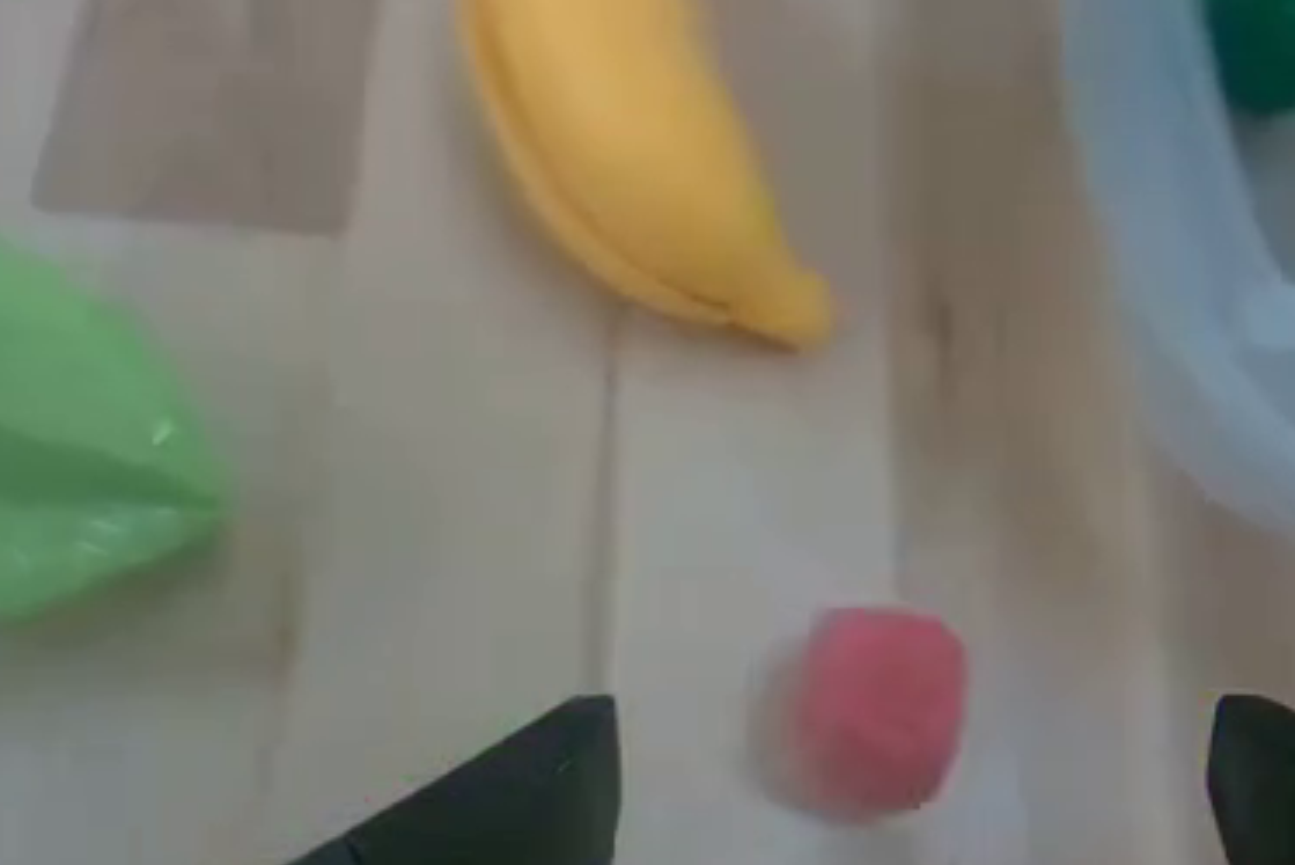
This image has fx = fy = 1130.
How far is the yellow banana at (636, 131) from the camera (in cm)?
17.0
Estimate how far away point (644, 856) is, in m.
0.159
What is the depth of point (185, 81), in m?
0.182
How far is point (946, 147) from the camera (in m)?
0.204
